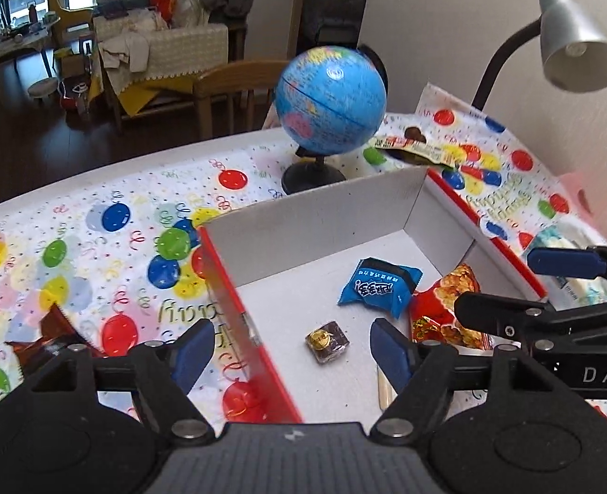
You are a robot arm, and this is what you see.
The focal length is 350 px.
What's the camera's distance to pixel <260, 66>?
Seen from the camera, pixel <260, 66> lies at a depth of 77.5 centimetres.
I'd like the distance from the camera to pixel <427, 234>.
From where the picture was taken, pixel <427, 234> is about 43.8 centimetres away.
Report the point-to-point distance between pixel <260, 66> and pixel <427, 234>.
In the real scene, pixel <260, 66> and pixel <427, 234> are separated by 60.4 centimetres, point to point.
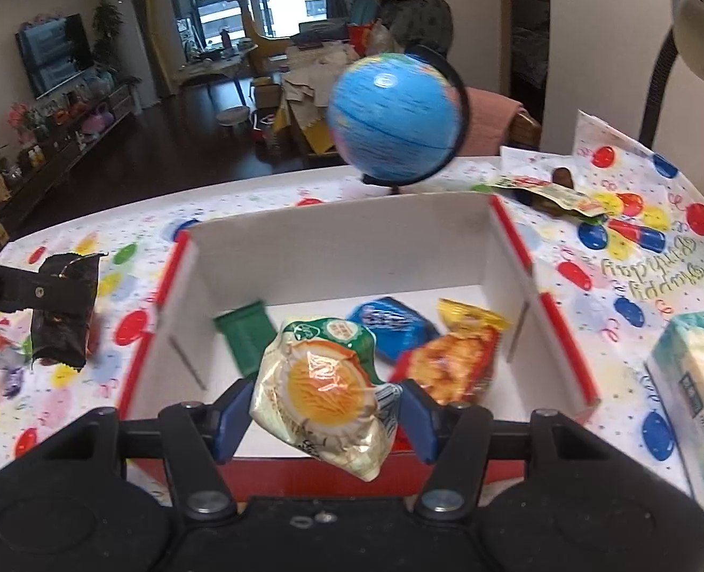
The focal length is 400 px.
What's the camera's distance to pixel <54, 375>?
Seen from the camera, pixel <54, 375> lies at a depth of 35.3 centimetres.
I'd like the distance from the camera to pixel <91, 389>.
From where the picture was taken, pixel <91, 389> is about 33.8 centimetres away.
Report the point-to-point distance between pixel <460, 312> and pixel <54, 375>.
In the real scene, pixel <460, 312> and pixel <54, 375> are separated by 43.5 centimetres, point to point.
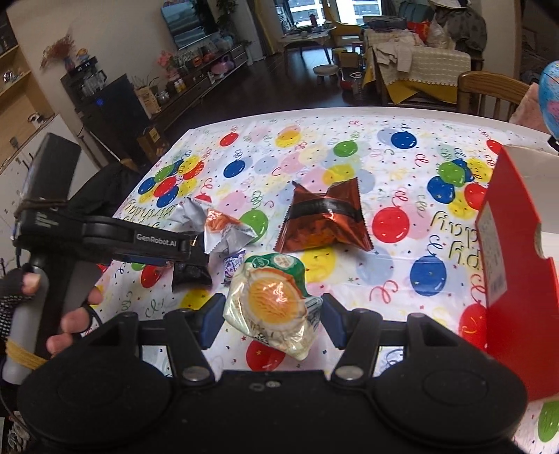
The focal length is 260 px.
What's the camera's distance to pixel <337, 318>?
Seen from the camera, pixel <337, 318> lies at a depth of 10.2 centimetres.
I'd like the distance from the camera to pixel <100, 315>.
From where the picture was taken, pixel <100, 315> is about 29.6 centimetres away.
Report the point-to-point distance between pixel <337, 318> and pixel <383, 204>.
In the real scene, pixel <337, 318> and pixel <383, 204> are separated by 22.7 centimetres, point to point.
